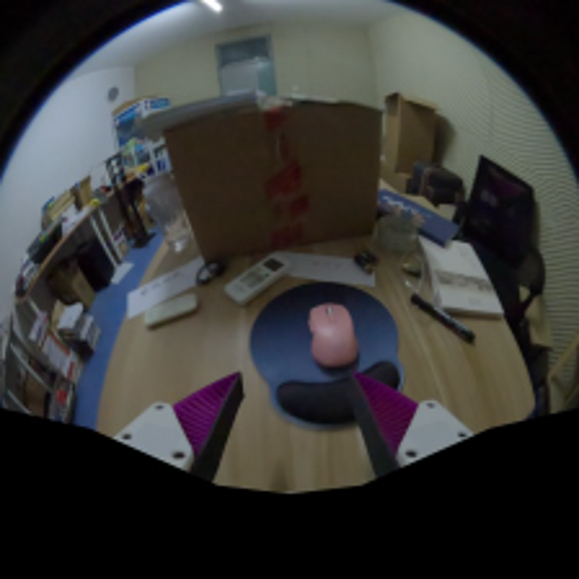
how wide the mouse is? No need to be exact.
about 0.05 m

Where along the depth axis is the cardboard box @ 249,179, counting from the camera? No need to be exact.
about 0.38 m

